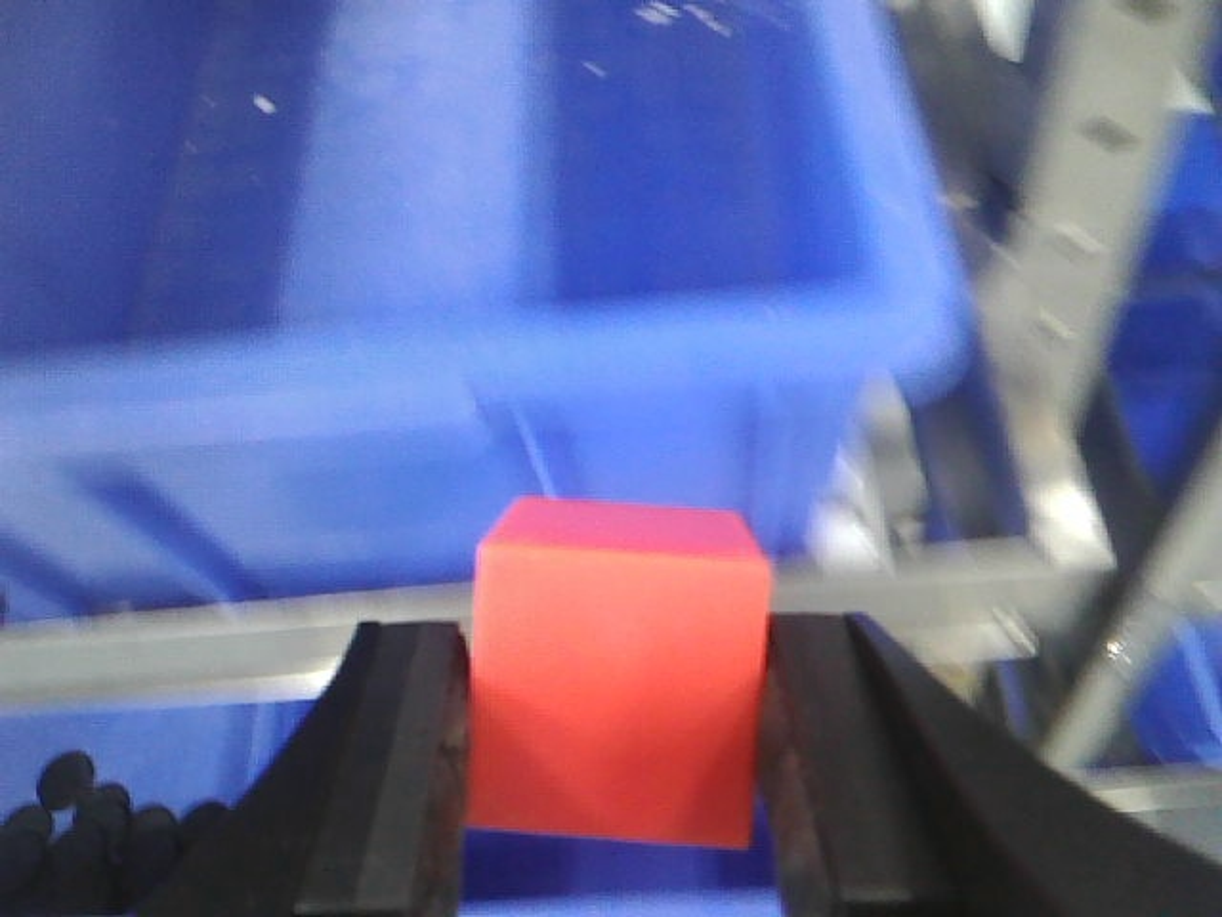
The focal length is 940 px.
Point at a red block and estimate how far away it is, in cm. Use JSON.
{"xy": [621, 616], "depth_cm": 10.2}
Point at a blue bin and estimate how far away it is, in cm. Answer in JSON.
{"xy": [363, 272], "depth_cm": 48.0}
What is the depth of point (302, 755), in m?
0.085
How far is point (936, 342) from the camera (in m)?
0.229
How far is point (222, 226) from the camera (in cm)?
50.9
